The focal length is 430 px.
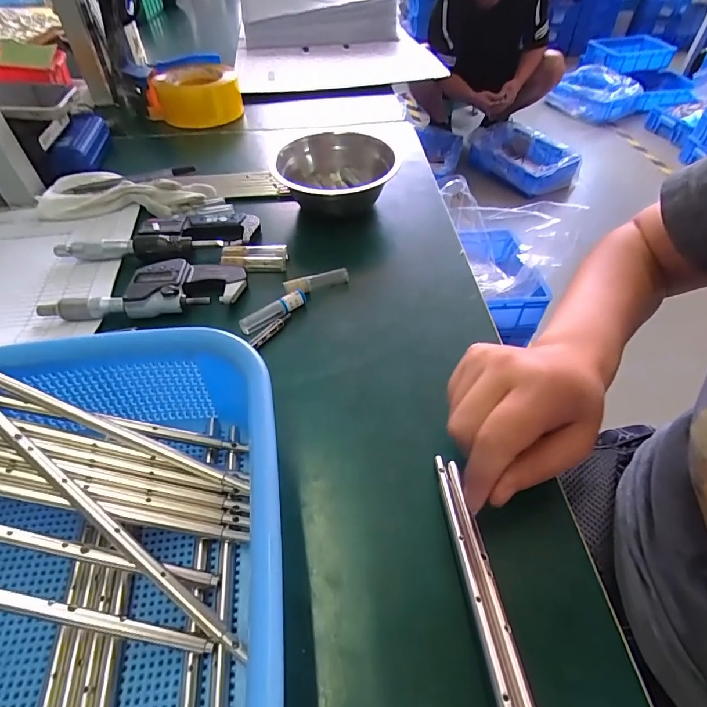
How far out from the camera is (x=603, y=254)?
344mm

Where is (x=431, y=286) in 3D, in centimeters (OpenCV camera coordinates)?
(7.1, -6.1, 38.6)

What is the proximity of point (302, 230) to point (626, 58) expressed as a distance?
7.786 feet

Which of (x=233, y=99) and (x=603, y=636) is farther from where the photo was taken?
(x=233, y=99)

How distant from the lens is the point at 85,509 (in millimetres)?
206

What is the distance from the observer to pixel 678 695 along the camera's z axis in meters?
0.261

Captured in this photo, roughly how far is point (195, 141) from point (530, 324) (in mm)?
797

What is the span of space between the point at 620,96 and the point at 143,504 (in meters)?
2.435

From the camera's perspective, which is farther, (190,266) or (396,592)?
(190,266)

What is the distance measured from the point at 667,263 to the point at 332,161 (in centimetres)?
33.2

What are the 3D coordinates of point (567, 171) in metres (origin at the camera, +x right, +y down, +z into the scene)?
(0.815, -0.691, 1.624)

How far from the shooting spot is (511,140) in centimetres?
179.0

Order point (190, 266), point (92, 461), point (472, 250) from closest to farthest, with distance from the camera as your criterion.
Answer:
point (92, 461) → point (190, 266) → point (472, 250)

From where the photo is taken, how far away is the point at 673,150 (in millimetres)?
1754

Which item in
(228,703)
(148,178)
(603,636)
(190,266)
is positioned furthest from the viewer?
(148,178)

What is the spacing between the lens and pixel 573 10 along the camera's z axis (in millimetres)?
2153

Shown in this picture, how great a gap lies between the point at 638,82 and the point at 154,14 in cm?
196.4

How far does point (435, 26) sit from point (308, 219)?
5.392 feet

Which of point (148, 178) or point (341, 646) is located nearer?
point (341, 646)

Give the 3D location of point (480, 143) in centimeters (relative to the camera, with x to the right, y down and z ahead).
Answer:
(54.4, -90.1, 183.5)

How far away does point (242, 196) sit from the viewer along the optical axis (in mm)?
461

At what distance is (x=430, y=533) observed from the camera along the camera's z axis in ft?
0.779

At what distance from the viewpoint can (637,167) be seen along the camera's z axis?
1705mm
